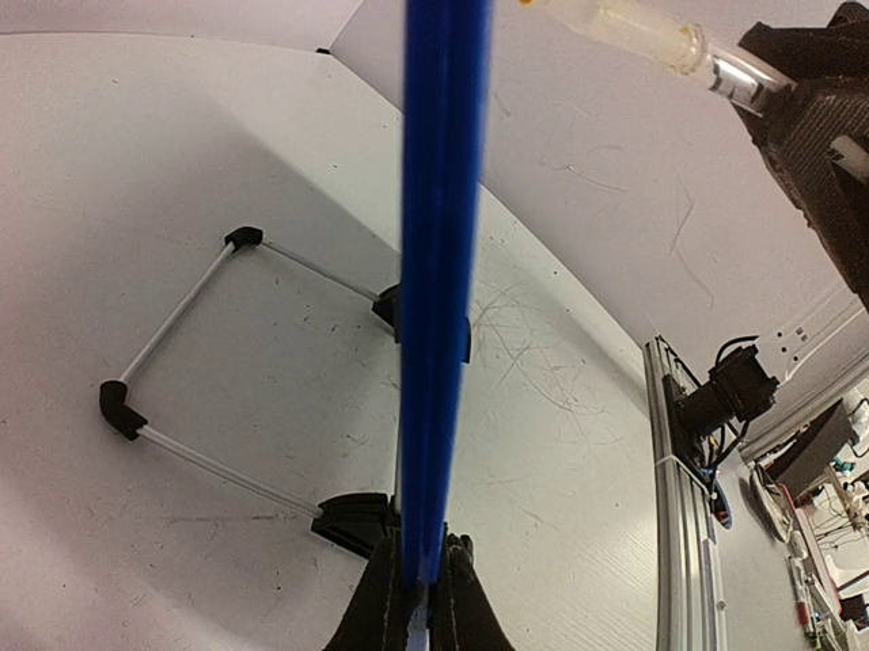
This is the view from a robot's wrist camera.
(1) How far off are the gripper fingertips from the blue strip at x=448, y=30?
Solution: Around 97 mm, I'd say.
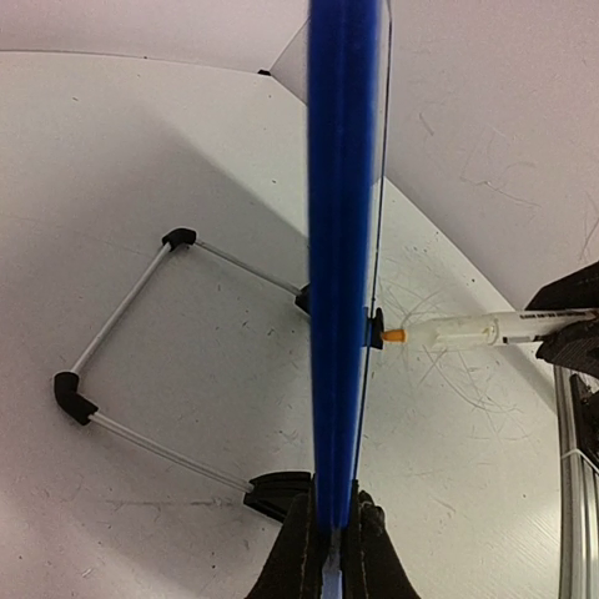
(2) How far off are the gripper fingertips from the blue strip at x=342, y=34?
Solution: Around 96 mm, I'd say.
